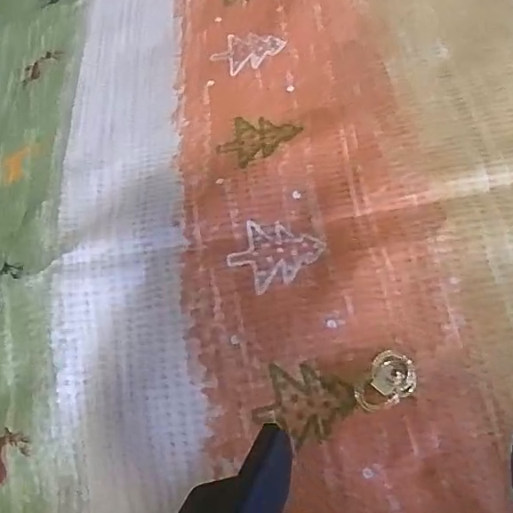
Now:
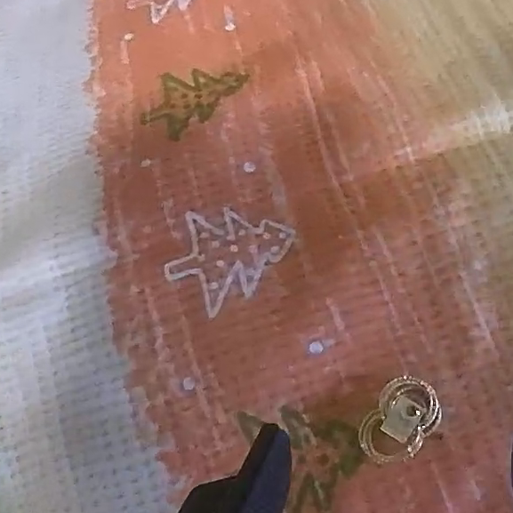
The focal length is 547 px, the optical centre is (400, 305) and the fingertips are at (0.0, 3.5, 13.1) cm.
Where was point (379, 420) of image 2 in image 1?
[370, 379]
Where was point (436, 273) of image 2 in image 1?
[423, 283]
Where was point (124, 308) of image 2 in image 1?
[191, 281]
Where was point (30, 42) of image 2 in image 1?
[126, 72]
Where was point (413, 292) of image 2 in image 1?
[405, 294]
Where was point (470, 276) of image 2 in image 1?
[447, 288]
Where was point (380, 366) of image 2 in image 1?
[375, 344]
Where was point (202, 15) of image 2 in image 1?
[269, 76]
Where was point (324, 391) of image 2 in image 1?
[333, 356]
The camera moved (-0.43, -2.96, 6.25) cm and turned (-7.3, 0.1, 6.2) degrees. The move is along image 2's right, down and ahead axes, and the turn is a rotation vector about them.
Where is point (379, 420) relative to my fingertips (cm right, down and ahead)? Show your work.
In image 1: (370, 379)
Lens distortion: small
Without the rotation = (370, 379) rotated by (7.3, -0.1, -6.2) degrees = (374, 312)
Disparity in y = 312 − 420 = -108 px
Pixels from centre = 312 − 305 = 7 px
Depth = (focal length × move down − pixels from centre × move ahead) ÷ disparity = (547 × (-2.96) − 7 × 6.25) ÷ (-108) = (-1619.12 − 43.75) ÷ (-108) = -1662.87 ÷ (-108) = 15.4 cm
Right of the camera = (x − centre x) × depth ÷ focal length = (379 − 400) × 15.4 ÷ 547 = -0.6 cm
Down from the camera = (y − centre y) × depth ÷ focal length = (420 − 305) × 15.4 ÷ 547 = 3.2 cm
From the fingertips = (right, down, depth) − fingertips = (-0.6, 3.2, 15.4) − (0.0, 3.5, 13.1) = (-0.6, -0.3, 2.3) cm
Would closing now pinch that exact spot? no
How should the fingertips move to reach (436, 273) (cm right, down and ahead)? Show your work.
In image 1: (423, 283)
Lens distortion: small
Without the rotation = (423, 283) rotated by (7.3, -0.1, -6.2) degrees = (416, 210)
Disparity in y = 210 − 273 = -63 px
Pixels from centre = 210 − 305 = -95 px
Depth = (focal length × move down − pixels from centre × move ahead) ÷ disparity = (547 × (-2.96) − (-95) × 6.25) ÷ (-63) = (-1619.12 − (-593.75)) ÷ (-63) = -1025.37 ÷ (-63) = 16.3 cm
Right of the camera = (x − centre x) × depth ÷ focal length = (436 − 400) × 16.3 ÷ 547 = 1.1 cm
Down from the camera = (y − centre y) × depth ÷ focal length = (273 − 305) × 16.3 ÷ 547 = -1.0 cm
From the fingertips = (right, down, depth) − fingertips = (1.1, -1.0, 16.3) − (0.0, 3.5, 13.1) = (1.1, -4.5, 3.2) cm
Would closing now pinch that exact spot? no
